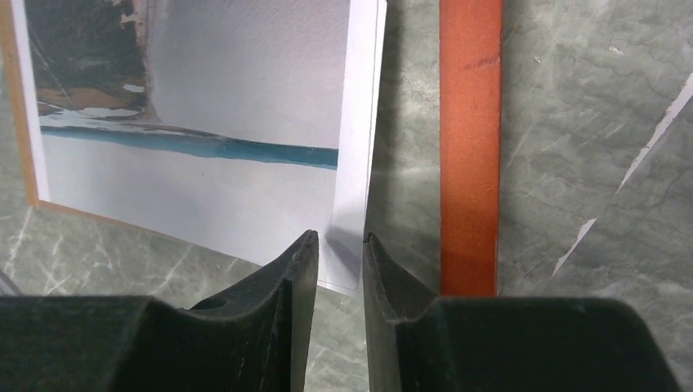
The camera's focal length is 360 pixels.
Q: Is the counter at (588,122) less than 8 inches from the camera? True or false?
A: True.
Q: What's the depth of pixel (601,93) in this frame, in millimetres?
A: About 121 millimetres.
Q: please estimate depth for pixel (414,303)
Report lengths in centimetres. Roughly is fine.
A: About 8 centimetres.
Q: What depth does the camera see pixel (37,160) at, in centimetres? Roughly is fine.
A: About 29 centimetres.
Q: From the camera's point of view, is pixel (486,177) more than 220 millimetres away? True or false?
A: False.
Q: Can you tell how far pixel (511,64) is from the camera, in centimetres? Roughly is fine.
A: About 13 centimetres.
